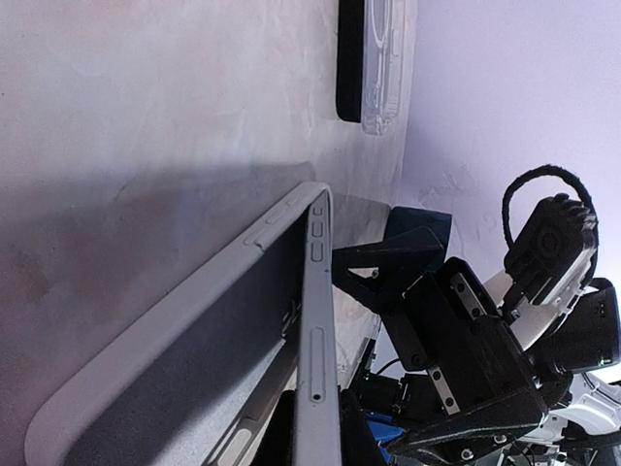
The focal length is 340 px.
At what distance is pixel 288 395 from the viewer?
0.087 m

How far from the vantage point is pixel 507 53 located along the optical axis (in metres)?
0.448

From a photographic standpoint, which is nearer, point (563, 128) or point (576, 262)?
point (576, 262)

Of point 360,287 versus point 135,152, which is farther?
point 360,287

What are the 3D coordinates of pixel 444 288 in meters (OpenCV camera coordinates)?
(0.087, 0.036, 0.212)

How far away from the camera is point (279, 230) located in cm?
11.3

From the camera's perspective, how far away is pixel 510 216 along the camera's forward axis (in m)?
0.533

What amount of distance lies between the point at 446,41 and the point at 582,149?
0.972ft

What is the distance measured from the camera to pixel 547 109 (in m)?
0.450

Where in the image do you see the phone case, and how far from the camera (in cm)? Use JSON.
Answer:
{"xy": [185, 380], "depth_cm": 7.9}

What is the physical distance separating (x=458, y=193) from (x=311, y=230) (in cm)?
51.0

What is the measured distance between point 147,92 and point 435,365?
0.680ft

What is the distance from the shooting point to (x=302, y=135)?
14.1 cm

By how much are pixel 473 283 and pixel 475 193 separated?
0.403 m

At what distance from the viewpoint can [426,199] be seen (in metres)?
0.580

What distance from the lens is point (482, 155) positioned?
1.705 feet

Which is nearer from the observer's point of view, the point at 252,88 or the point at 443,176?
the point at 252,88

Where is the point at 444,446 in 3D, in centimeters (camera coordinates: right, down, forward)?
(6.8, 10.9, 14.4)
